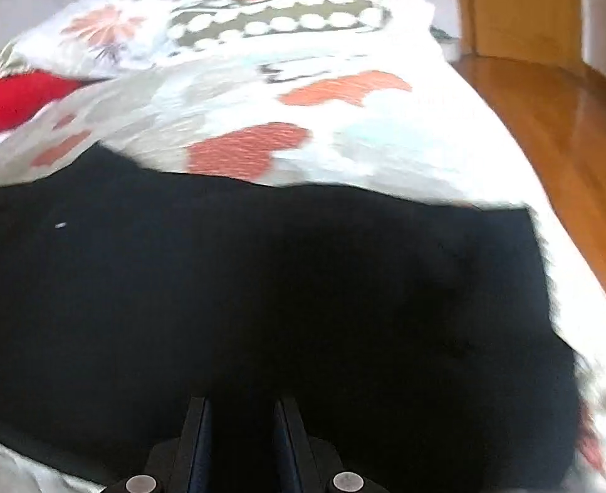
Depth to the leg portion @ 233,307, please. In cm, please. 14.1
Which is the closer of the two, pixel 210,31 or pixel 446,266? pixel 446,266
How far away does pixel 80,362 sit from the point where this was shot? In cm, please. 13.5
